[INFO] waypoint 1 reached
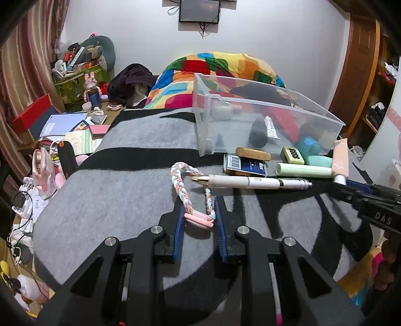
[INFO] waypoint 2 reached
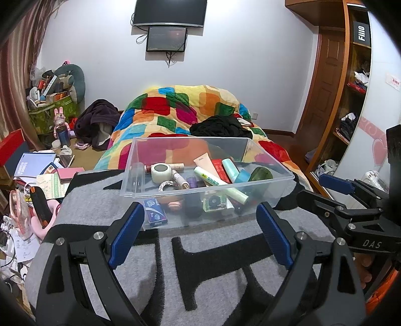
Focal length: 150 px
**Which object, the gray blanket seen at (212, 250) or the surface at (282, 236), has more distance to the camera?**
The gray blanket seen at (212, 250).

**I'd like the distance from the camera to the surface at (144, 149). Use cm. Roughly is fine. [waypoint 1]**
Approximately 18 centimetres.

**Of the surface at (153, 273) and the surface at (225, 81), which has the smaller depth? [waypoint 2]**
The surface at (153, 273) is in front.

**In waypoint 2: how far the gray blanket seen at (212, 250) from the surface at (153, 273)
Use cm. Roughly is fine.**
The distance is about 8 centimetres.

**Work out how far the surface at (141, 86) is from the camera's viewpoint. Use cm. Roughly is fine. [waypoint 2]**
Roughly 146 centimetres.

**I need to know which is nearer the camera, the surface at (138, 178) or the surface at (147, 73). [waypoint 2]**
It's the surface at (138, 178).

